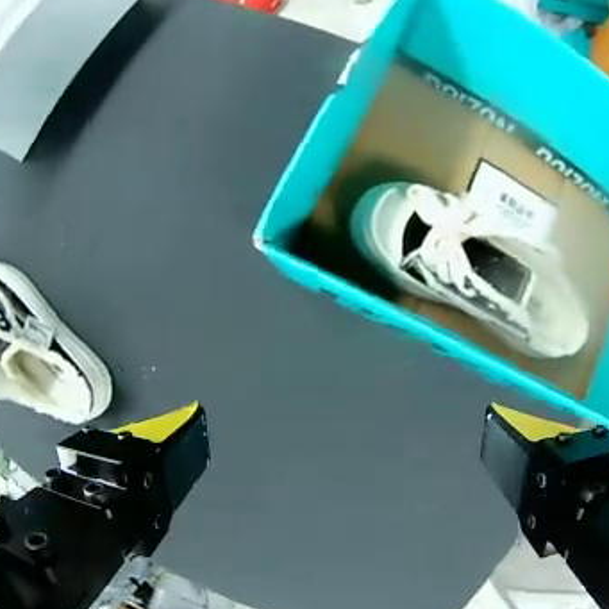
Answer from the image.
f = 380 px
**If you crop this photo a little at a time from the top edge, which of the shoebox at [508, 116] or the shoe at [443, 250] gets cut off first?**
the shoebox

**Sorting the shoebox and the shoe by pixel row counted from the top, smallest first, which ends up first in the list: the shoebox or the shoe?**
the shoebox

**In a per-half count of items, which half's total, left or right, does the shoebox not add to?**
left

